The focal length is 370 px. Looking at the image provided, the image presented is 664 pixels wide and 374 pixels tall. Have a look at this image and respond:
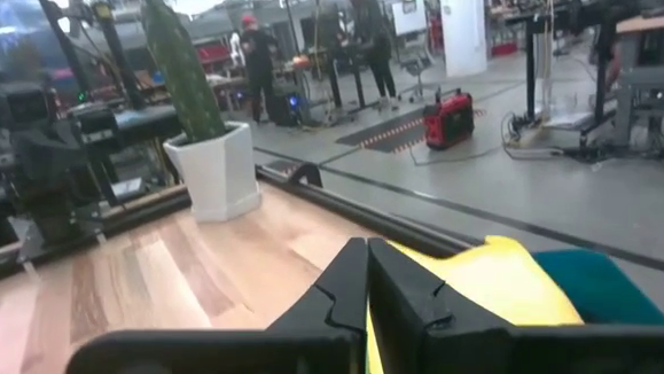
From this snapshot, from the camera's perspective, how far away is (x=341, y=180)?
9.986 ft

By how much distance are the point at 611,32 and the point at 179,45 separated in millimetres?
2931

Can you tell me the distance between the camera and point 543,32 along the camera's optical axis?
2727mm

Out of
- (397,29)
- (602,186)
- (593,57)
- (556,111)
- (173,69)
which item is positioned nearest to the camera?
(173,69)

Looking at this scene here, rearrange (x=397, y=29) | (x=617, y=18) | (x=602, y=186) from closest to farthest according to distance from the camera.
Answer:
(x=602, y=186) < (x=617, y=18) < (x=397, y=29)

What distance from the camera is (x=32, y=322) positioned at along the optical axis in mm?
448

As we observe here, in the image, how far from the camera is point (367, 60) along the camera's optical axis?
467.0 cm

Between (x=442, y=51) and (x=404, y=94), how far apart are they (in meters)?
0.819

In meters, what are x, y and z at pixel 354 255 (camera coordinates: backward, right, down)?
(-0.091, 0.006, 0.017)

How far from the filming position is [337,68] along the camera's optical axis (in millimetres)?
4805

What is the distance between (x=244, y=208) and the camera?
638 millimetres

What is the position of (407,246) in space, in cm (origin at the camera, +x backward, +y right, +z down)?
(-44.5, 9.0, 7.0)

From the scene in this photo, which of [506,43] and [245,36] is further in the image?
[506,43]

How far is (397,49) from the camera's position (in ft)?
16.757

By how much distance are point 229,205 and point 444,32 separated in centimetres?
508.2

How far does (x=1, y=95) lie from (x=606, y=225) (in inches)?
87.54

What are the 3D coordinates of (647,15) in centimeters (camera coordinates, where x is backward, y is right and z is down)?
(-225.8, 192.0, -104.4)

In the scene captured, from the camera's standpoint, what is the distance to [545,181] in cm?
233.9

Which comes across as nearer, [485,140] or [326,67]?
[485,140]

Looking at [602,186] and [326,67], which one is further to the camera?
[326,67]

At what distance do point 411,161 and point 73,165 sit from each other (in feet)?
9.327

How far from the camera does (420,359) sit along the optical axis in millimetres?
63

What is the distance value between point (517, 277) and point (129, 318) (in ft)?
1.338
